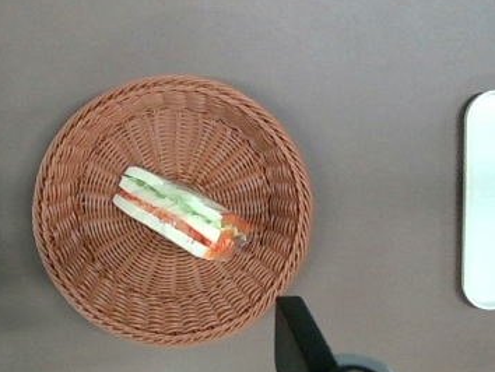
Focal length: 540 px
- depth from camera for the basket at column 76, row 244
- 23.7 inches
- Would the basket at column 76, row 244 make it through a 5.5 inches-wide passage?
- No
